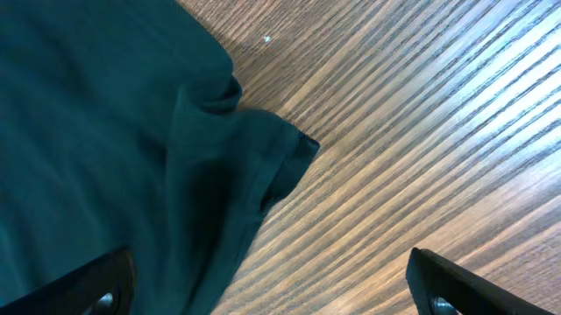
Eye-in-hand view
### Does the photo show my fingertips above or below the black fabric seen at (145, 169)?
below

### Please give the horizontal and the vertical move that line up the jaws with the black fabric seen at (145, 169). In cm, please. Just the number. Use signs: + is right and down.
-7.3, +0.0

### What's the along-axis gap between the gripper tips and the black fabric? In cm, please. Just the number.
6.6

